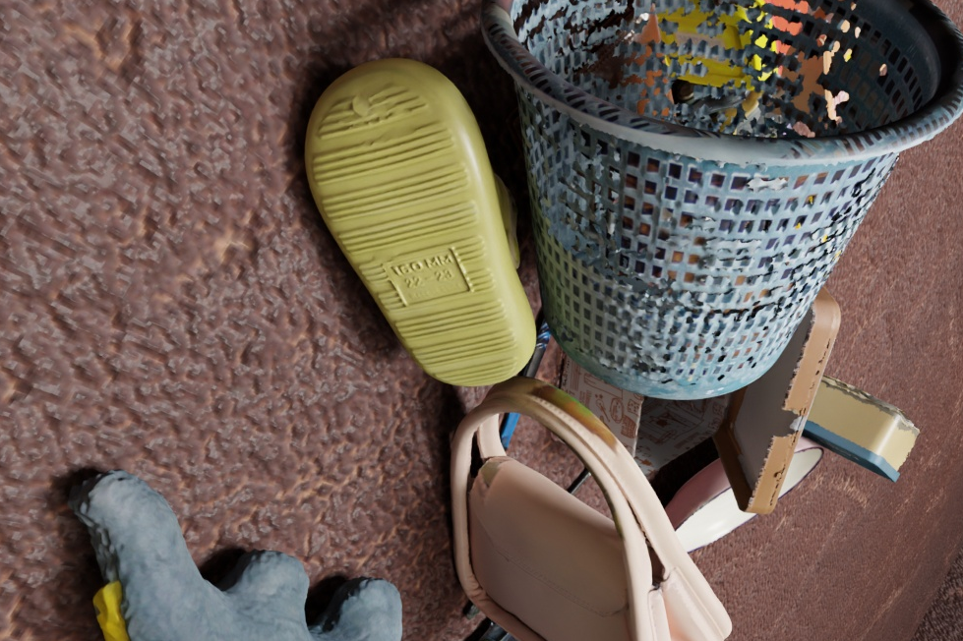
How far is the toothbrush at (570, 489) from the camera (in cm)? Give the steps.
Opposite edges: (588, 469), (465, 618)
Actual size parallel to the image plane ~ 15.7 cm
Size in the image = sqrt((588 - 465)**2 + (618 - 469)**2) = 193 px
Focal length ~ 900 px
Distance = focal length * actual size / size in the image = 900 * 15.7 / 193 = 73.2 cm
